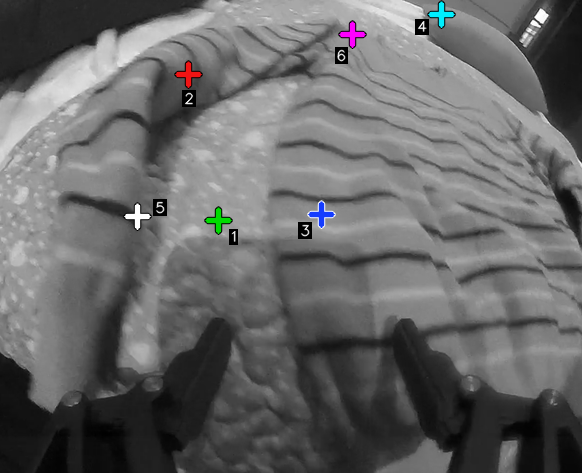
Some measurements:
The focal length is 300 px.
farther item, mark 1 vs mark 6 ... mark 6
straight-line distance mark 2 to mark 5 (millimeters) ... 105
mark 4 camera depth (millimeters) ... 592
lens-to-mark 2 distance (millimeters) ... 158
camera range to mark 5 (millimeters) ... 105
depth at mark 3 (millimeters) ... 155
